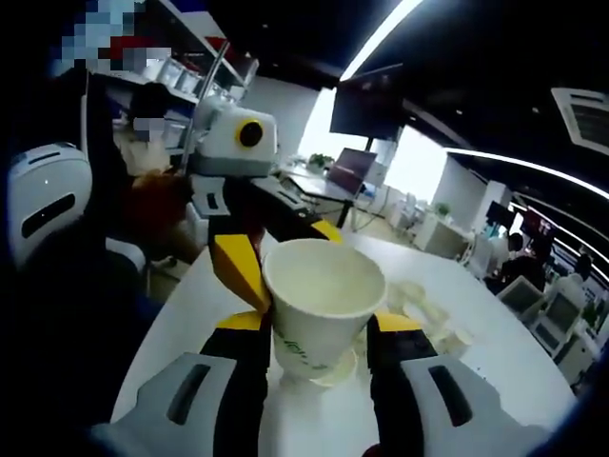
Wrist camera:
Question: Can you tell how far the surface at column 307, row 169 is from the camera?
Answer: 316.2 centimeters

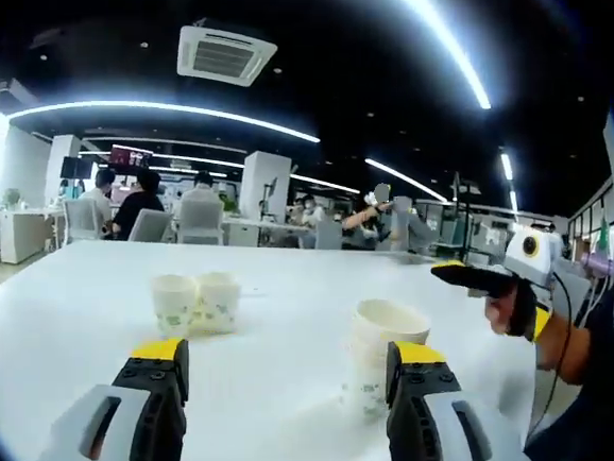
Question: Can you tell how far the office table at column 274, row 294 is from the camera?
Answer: 51.0 centimeters

